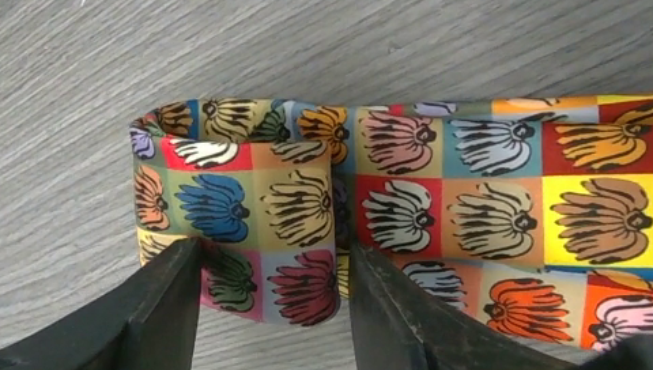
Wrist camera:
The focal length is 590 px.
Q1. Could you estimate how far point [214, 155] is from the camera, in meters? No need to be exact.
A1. 0.13 meters

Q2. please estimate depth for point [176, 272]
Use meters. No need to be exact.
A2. 0.12 meters

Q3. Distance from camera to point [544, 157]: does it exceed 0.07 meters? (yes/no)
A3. yes

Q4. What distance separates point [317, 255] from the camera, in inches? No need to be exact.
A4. 5 inches

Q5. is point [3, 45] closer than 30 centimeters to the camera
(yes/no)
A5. yes

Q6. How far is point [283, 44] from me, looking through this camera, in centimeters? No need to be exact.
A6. 17 centimeters

